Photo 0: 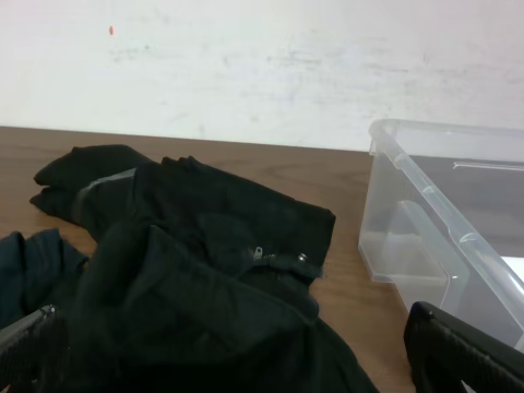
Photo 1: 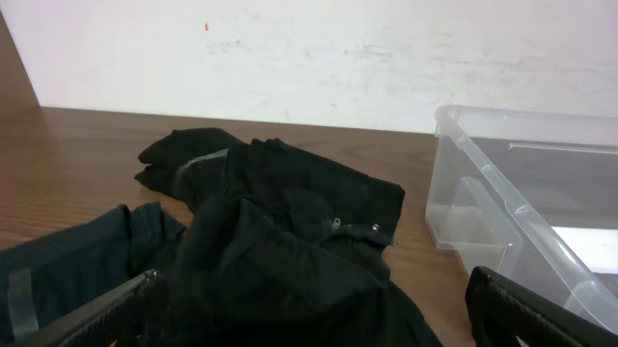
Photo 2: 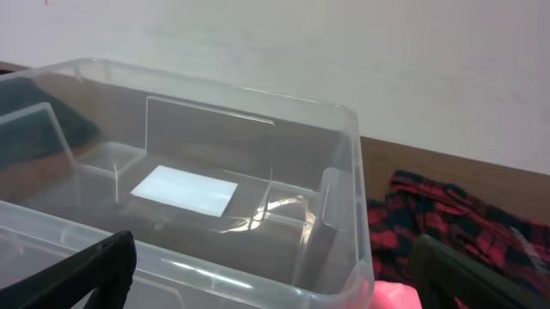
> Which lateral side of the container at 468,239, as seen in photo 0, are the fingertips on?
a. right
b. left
b
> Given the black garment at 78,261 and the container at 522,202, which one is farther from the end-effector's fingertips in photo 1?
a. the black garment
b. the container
a
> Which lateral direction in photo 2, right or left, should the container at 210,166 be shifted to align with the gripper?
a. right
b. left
a
